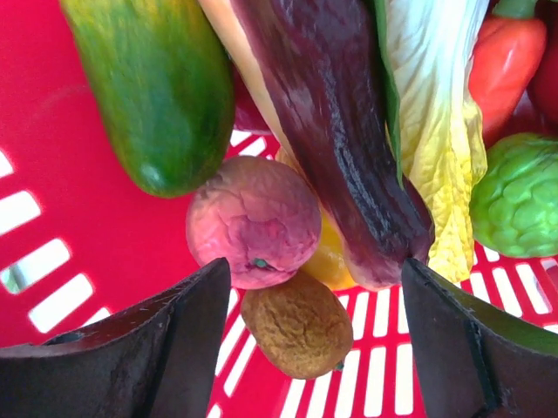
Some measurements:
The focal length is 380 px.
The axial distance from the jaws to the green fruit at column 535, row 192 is 5.2 centimetres.
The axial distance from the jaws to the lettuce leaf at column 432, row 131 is 6.9 centimetres.
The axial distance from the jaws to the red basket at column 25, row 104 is 3.1 centimetres.
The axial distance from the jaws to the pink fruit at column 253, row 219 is 2.2 centimetres.
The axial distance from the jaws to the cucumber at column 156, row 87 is 4.1 centimetres.
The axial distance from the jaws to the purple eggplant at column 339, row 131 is 1.6 centimetres.
